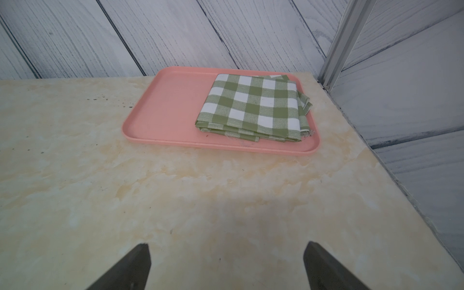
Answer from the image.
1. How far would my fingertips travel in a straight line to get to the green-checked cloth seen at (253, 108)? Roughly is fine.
around 212 mm
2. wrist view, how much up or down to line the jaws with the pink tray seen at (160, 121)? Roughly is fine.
up 12 mm
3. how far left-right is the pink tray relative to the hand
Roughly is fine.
left 112 mm
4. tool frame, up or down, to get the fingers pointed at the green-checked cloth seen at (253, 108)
up
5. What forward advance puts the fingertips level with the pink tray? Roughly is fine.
around 189 mm
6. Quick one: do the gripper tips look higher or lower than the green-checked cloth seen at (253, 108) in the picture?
lower
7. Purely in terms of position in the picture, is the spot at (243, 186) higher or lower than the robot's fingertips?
higher
